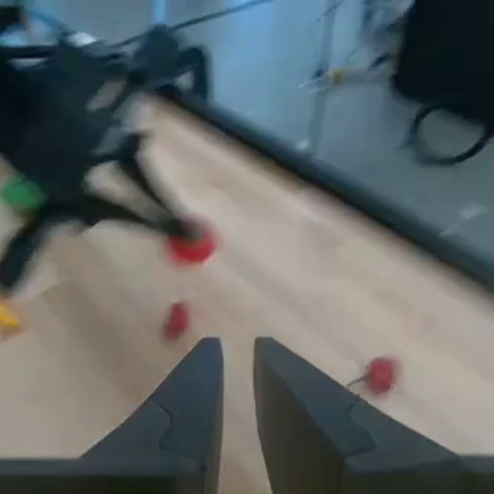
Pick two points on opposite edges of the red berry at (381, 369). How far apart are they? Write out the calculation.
Real size ≈ 2.5 cm
Opposite edges: (381, 356), (381, 393)
Apparent size = 393 - 356 = 37 px
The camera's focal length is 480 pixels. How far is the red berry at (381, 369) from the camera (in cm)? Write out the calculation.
Distance from the camera = focal length × real size / apparent size = 480 × 2.5 / 37 = 32.4 cm
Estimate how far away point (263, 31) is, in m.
3.015
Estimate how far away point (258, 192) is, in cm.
48.9
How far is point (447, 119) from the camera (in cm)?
219.7
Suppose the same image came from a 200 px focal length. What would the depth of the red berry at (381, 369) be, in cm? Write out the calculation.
Distance from the camera = focal length × real size / apparent size = 200 × 2.5 / 37 = 13.5 cm
